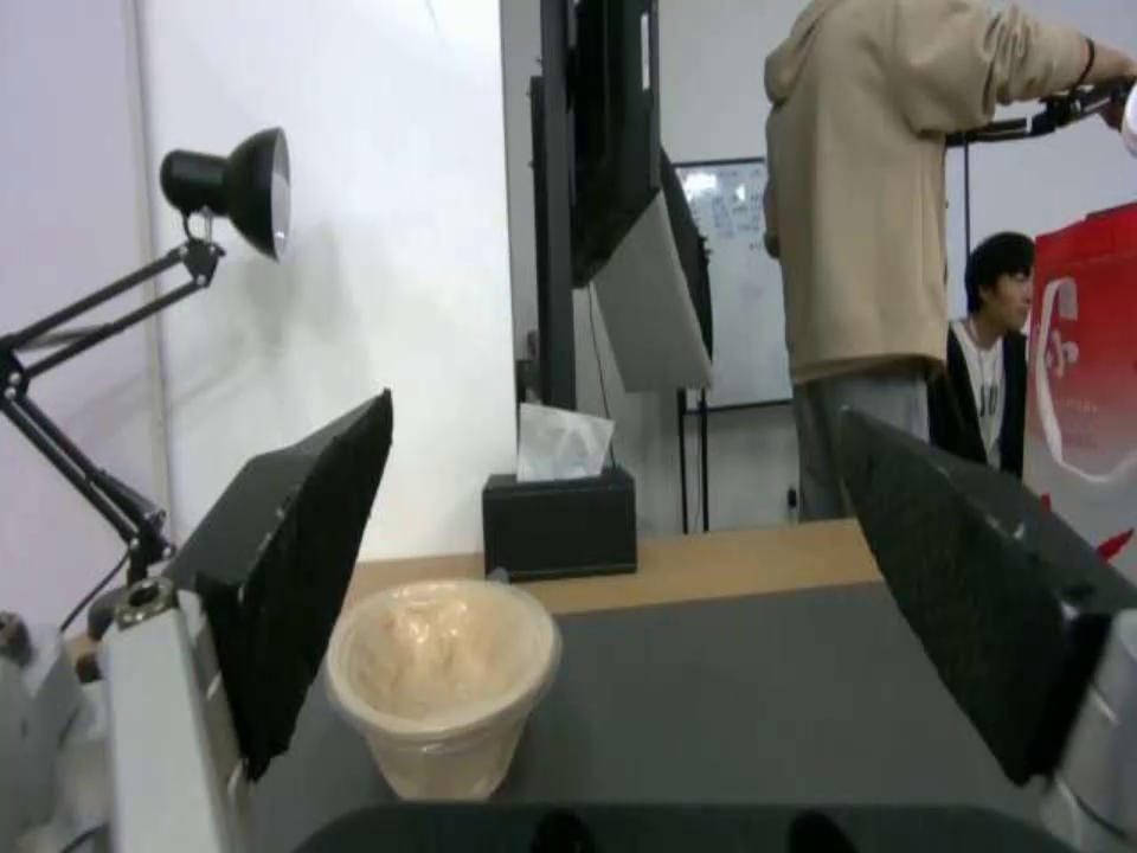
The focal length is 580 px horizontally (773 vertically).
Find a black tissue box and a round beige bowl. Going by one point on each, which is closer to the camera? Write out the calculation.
Black tissue box: at (558, 528), depth ~ 73.9 cm
Round beige bowl: at (439, 665), depth ~ 45.9 cm
Compare the depths: 45.9 < 73.9
Closer to the camera: round beige bowl
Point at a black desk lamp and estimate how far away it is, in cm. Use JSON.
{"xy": [243, 187], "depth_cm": 68.1}
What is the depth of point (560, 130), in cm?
104.3
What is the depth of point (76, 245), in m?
0.784
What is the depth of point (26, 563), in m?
0.738
